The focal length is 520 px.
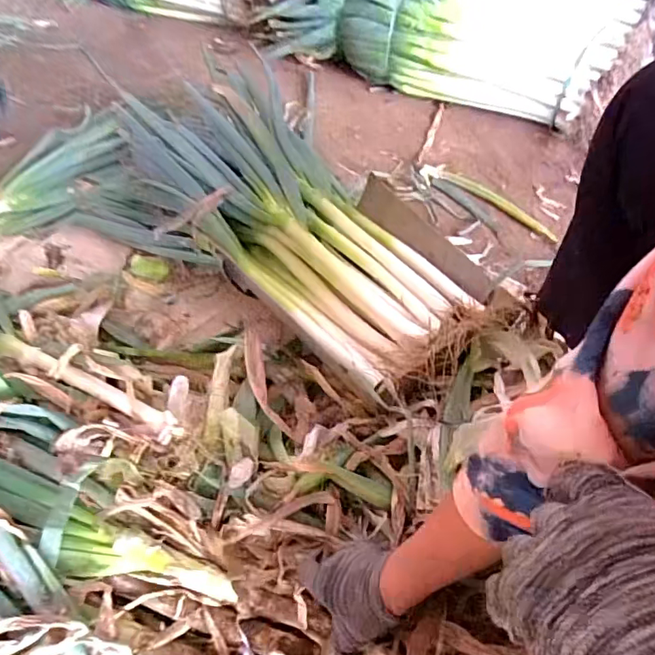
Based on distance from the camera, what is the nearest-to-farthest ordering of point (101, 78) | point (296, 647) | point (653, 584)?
point (653, 584) < point (296, 647) < point (101, 78)

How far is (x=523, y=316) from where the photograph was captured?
69.4cm

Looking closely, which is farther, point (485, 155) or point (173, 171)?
point (485, 155)

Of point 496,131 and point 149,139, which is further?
point 496,131

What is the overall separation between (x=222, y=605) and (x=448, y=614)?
0.226m

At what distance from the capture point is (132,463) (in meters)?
0.605

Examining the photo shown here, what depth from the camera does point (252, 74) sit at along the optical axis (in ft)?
4.762

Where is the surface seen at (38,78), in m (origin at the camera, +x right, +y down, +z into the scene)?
(-0.770, -0.664, 1.437)

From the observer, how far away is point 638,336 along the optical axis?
0.238 meters

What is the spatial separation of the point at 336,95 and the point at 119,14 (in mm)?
843

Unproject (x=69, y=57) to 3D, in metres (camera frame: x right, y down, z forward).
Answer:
(-0.701, -0.730, 1.459)

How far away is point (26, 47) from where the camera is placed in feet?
4.871

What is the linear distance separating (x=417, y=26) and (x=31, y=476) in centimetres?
111.1

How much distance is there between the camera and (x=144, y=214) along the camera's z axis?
977 millimetres

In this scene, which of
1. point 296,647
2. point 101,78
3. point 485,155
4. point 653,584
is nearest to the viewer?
point 653,584

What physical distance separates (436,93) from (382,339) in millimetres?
748

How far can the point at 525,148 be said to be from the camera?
1146mm

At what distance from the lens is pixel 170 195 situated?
2.857 ft

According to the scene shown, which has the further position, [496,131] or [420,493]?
[496,131]

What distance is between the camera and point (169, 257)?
915 mm

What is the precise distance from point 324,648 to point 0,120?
1257 millimetres

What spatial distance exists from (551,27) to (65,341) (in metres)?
1.146

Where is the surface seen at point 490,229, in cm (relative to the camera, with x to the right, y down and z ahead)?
(30.6, -18.3, 96.7)
